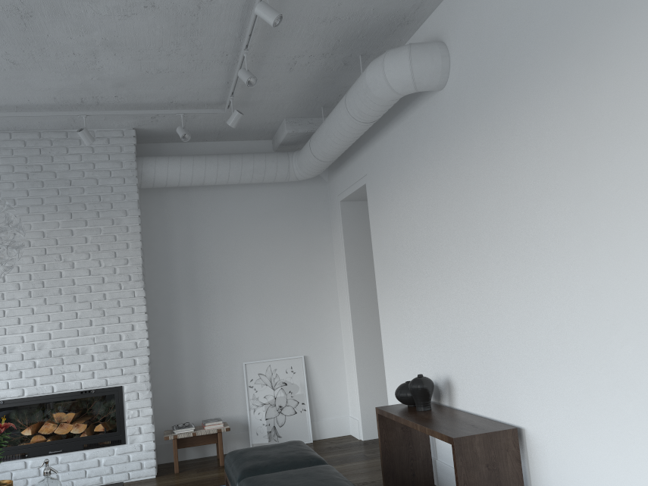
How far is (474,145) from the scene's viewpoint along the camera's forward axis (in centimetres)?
396

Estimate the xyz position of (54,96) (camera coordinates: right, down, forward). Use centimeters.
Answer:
(-213, -116, 539)

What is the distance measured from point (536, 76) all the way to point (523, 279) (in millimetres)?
1048

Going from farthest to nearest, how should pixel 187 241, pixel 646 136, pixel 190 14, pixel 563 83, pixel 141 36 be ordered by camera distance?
pixel 187 241
pixel 141 36
pixel 190 14
pixel 563 83
pixel 646 136

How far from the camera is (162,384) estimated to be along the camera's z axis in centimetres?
678

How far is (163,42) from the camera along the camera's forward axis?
4.51 metres

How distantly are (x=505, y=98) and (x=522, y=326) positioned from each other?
1.22 m

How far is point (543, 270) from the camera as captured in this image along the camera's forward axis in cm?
333

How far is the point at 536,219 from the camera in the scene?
3.36 metres

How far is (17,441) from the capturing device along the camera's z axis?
5.91m

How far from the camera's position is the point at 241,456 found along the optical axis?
438 cm

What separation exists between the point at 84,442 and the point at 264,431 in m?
1.73

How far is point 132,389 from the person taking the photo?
6.15 m

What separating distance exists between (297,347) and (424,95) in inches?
135

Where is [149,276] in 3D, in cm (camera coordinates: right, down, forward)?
(-176, 34, 687)

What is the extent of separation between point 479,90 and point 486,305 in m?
1.26

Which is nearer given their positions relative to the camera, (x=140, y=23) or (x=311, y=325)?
(x=140, y=23)

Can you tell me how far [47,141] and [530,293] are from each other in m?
4.69

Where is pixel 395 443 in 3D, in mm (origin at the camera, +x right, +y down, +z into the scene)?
(509, 1427, 4802)

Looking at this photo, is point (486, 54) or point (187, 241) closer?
point (486, 54)

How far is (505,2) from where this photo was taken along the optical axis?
3.50 m

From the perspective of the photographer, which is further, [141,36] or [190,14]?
[141,36]

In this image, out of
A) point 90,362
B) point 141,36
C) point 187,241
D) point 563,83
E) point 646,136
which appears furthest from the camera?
point 187,241
